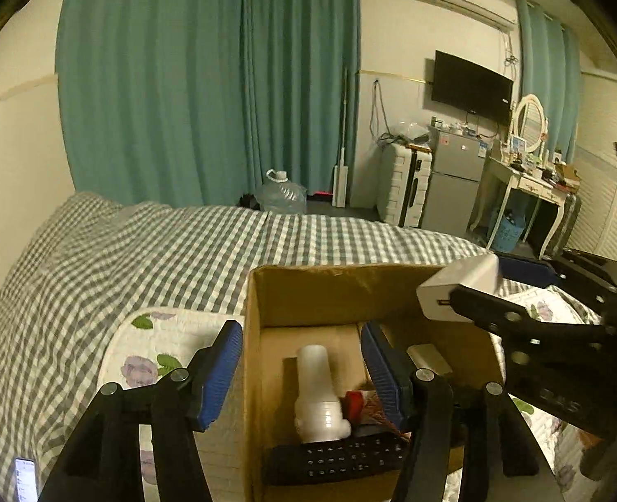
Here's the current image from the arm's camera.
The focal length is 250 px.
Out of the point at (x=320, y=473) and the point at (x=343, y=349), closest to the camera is the point at (x=320, y=473).
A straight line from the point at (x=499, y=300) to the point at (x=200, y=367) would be 142 millimeters long.
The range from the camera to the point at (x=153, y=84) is 806 millimeters.
